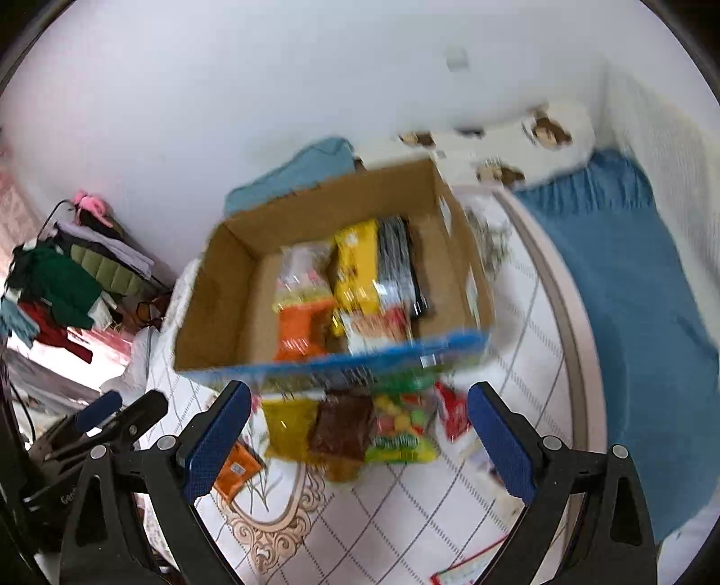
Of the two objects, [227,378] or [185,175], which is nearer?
[227,378]

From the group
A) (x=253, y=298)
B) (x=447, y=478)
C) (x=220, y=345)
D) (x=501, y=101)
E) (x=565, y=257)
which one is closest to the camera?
(x=447, y=478)

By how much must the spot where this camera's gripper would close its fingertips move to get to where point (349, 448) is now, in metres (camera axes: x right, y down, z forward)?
(-0.012, 0.122, 0.148)

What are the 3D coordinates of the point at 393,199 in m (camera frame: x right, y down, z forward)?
(0.048, -0.148, 0.373)

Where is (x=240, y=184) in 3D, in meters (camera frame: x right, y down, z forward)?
(-0.599, -0.603, 1.219)

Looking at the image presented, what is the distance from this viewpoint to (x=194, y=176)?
114.1 centimetres

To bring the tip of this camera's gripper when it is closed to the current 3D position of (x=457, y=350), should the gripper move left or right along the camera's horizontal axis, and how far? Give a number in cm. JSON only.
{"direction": "right", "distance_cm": 8.0}

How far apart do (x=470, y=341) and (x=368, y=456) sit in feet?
0.551

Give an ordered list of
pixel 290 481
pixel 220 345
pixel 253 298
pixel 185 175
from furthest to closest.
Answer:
1. pixel 185 175
2. pixel 253 298
3. pixel 220 345
4. pixel 290 481

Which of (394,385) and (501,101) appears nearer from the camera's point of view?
(394,385)

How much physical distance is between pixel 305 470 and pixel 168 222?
1742 millimetres

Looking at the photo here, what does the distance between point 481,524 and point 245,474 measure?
303mm

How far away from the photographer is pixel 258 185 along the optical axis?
3.814ft

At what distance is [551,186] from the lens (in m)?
0.739

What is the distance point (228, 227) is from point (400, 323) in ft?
1.013

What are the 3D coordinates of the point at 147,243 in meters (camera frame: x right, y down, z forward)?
(-1.534, -0.440, 1.548)

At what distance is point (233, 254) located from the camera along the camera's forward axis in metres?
0.410

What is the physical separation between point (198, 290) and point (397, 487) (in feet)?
1.138

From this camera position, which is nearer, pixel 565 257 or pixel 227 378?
pixel 227 378

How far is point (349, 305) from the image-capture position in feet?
1.109

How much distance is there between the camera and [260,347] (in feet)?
1.216

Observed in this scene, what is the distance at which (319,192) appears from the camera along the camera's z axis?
1.189 feet

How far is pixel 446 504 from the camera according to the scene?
8.97 inches

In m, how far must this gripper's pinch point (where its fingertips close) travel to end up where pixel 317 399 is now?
0.209

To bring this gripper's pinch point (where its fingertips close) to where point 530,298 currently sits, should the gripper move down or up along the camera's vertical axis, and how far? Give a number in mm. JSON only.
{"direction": "up", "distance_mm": 44}

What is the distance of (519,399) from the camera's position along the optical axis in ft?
0.825

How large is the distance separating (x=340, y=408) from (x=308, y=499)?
130 millimetres
